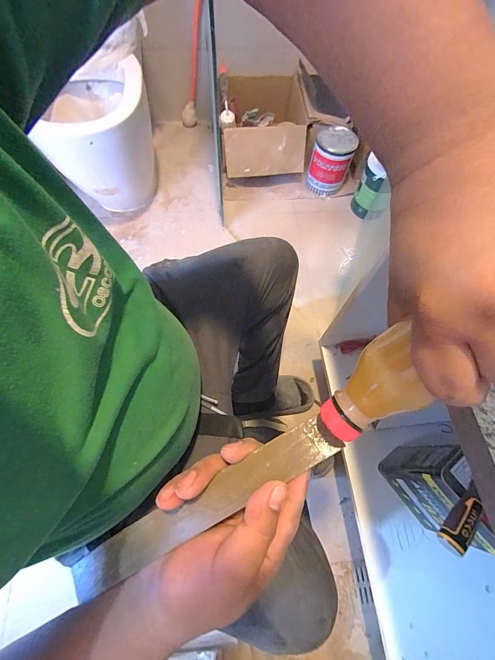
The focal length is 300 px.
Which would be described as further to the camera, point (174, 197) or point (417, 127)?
point (174, 197)

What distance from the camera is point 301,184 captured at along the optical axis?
1.356 m

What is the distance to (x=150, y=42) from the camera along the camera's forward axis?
1.224 m

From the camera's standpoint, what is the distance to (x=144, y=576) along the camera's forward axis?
208 mm

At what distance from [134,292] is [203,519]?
22.0 cm

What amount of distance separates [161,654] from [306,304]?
100.3cm

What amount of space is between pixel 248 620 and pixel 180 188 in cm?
138.4

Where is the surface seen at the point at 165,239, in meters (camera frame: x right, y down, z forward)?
(-0.333, -0.367, 1.203)

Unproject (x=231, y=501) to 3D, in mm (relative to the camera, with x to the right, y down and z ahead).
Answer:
(-12, 122, 211)

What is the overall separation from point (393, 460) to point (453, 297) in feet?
2.328

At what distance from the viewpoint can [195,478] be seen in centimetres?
20.8

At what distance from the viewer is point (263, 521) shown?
18.8 cm

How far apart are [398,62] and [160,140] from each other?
1.568m

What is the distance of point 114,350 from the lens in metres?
0.278

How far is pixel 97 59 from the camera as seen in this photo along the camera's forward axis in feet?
3.173

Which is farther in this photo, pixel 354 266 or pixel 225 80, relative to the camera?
pixel 225 80

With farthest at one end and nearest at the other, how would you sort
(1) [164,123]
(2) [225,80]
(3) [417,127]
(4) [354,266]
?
(1) [164,123], (2) [225,80], (4) [354,266], (3) [417,127]

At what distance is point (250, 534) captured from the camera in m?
0.185

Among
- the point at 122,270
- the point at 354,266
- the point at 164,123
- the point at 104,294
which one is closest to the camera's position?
the point at 104,294

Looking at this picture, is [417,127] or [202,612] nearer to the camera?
[417,127]

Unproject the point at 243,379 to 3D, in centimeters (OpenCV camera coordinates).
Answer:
(-1.1, 13.2, 79.2)

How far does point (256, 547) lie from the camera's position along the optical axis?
0.596ft

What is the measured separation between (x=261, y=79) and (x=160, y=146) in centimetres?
56.7
